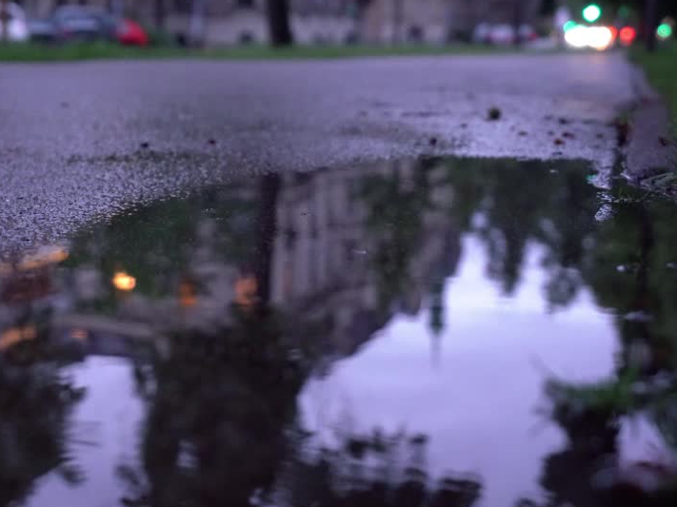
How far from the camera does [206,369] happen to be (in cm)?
285

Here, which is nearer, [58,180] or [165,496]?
[165,496]

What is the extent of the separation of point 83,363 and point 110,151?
4498 mm

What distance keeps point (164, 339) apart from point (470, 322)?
35.0 inches

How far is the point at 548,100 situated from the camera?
12967 millimetres

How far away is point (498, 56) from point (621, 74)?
34.9 ft

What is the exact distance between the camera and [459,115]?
10.6 meters

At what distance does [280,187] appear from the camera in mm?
5847

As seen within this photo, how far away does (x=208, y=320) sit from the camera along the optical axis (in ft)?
10.7

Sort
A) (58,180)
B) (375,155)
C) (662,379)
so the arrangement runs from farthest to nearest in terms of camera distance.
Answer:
1. (375,155)
2. (58,180)
3. (662,379)

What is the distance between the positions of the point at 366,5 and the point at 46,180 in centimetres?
6876

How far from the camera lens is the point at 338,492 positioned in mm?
2225

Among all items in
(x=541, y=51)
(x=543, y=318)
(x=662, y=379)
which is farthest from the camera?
(x=541, y=51)

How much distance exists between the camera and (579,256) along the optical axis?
4.23 metres

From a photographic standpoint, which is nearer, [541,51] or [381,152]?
[381,152]

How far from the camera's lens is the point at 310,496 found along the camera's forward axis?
221 centimetres

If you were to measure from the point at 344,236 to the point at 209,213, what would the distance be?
0.76m

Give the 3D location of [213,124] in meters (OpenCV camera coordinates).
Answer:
(-1.00, -1.04, 9.37)

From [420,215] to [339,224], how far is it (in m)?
0.42

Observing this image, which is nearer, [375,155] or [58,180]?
[58,180]

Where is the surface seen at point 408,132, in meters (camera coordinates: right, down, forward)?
(0.52, -0.91, 8.88)

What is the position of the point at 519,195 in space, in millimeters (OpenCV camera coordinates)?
(851, -274, 5642)

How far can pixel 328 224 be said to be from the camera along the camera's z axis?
15.6 feet
